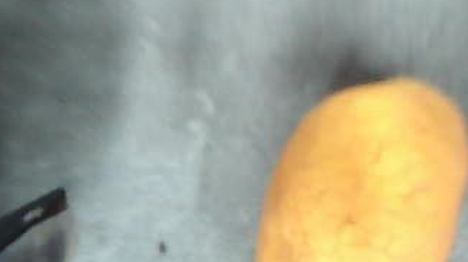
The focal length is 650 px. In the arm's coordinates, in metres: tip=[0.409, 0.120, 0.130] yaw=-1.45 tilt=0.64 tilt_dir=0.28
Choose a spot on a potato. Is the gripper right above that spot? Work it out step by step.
Potato: pixel (364, 214)
Spot straight below the gripper: (296, 220)
Offset right in the image ~ 0.019 m
Offset up in the image ~ 0.002 m
Image right, in the arm's axes = (cos(yaw), sin(yaw)) = (cos(-1.45), sin(-1.45)) = (0.121, -0.993)
Image up, in the arm's axes = (-sin(yaw), cos(yaw)) = (0.993, 0.121)
Move = offset right * image right + offset up * image up = 0.019 * (0.121, -0.993) + 0.002 * (0.993, 0.121) = (0.004, -0.019) m
Target = tip + move = (0.409, 0.120) + (0.004, -0.019) = (0.413, 0.101) m
Distance to move = sqrt(0.004**2 + (-0.019)**2) = 0.019 m
Lined up (within 0.02 m)? 0.019 < 0.02, so yes
